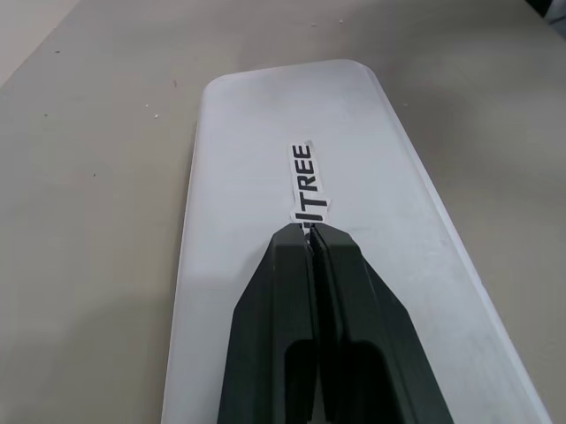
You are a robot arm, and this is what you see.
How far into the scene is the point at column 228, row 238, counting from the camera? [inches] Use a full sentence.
Seen from the camera, the point at column 228, row 238 lies at a depth of 4.2 inches.
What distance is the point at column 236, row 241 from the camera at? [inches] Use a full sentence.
The point at column 236, row 241 has a depth from the camera of 4.1 inches.
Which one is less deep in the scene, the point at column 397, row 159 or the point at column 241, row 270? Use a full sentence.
Of the point at column 397, row 159 and the point at column 241, row 270, the shallower in depth is the point at column 241, row 270.
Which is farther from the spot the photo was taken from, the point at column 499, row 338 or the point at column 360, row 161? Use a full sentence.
Of the point at column 499, row 338 and the point at column 360, row 161, the more distant from the viewpoint is the point at column 360, row 161.
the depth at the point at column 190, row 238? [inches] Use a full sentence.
Relative to the camera, the point at column 190, row 238 sits at a depth of 4.3 inches.
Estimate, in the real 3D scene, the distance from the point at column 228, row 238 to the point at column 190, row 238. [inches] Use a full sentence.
The direct distance between the point at column 228, row 238 and the point at column 190, row 238 works out to 0.5 inches.
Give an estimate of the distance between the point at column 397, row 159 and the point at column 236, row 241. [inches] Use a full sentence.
The distance from the point at column 397, row 159 to the point at column 236, row 241 is 2.5 inches.
